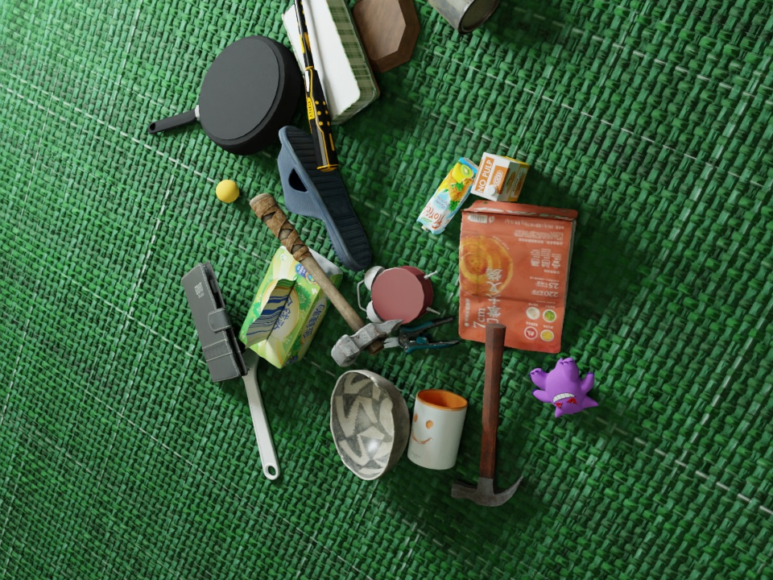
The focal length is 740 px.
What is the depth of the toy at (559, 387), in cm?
110.6
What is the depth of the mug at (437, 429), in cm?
118.3
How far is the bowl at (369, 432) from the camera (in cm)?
121.5
